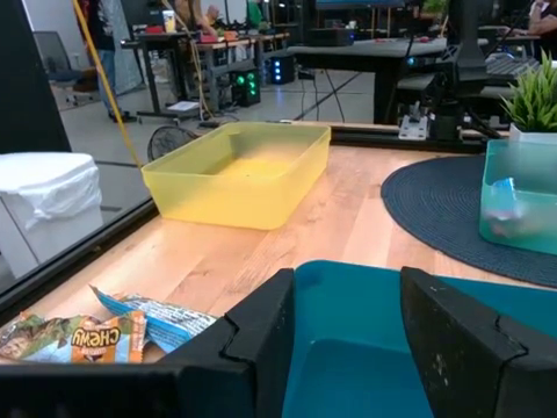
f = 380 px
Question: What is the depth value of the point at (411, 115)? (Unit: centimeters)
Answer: 77.0 centimeters.

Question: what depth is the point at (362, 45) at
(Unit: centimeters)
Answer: The point at (362, 45) sits about 118.1 centimeters away.

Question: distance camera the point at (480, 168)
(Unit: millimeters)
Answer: Estimated at 580 millimeters.

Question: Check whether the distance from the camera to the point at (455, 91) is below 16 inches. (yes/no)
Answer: no

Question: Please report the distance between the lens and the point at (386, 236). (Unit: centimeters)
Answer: It's roughly 42.6 centimeters from the lens.

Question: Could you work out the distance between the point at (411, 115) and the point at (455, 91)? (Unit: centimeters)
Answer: Looks like 15.4 centimeters.

